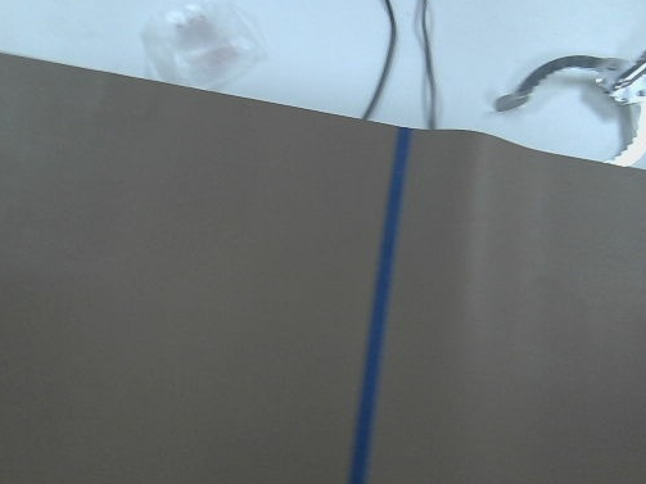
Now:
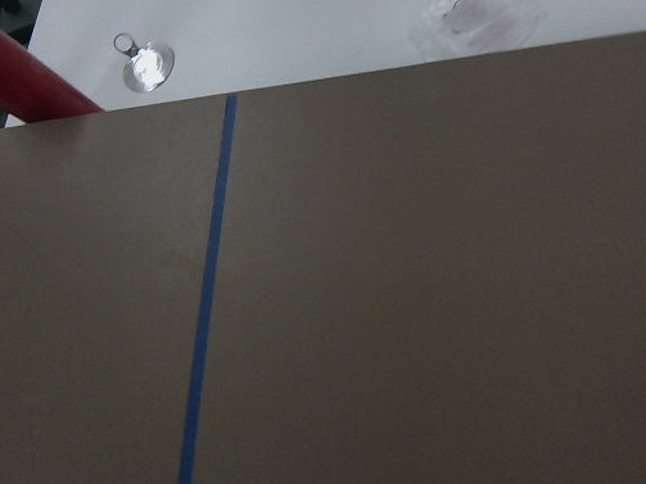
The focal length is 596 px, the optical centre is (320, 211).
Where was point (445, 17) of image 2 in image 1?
[178, 27]
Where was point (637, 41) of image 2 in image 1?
[280, 114]
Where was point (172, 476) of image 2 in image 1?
out of view
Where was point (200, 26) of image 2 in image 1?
out of view
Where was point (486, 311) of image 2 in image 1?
[54, 326]
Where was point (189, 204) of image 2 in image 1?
out of view
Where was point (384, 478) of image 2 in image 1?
out of view
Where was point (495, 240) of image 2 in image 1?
[89, 261]
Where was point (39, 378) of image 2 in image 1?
out of view
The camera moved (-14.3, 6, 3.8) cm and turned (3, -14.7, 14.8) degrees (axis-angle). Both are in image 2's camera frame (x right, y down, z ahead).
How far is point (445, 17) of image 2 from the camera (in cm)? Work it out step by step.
Match in image 1: (178, 27)
Lens distortion: small
With the camera's turn undone = (178, 27) rotated by (-3, 14.7, -14.8) degrees = (297, 87)
Parallax in x = 297 − 445 = -148 px
Pixels from centre = 297 − 320 = -23 px
Depth = (focal length × move right − pixels from centre × move ahead) / parallax = (596 × (-14.3) − (-23) × 3.8) / (-148) = (-8522.8 − (-87.4)) / (-148) = -8435.4 / (-148) = 57.0 cm
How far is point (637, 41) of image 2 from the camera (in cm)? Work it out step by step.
Match in image 1: (280, 114)
Lens distortion: small
With the camera's turn undone = (280, 114) rotated by (-3, 14.7, -14.8) degrees = (413, 138)
Parallax in x = 413 − 637 = -224 px
Pixels from centre = 413 − 320 = 93 px
Depth = (focal length × move right − pixels from centre × move ahead) / parallax = (596 × (-14.3) − 93 × 3.8) / (-224) = (-8522.8 − 353.4) / (-224) = -8876.2 / (-224) = 39.6 cm
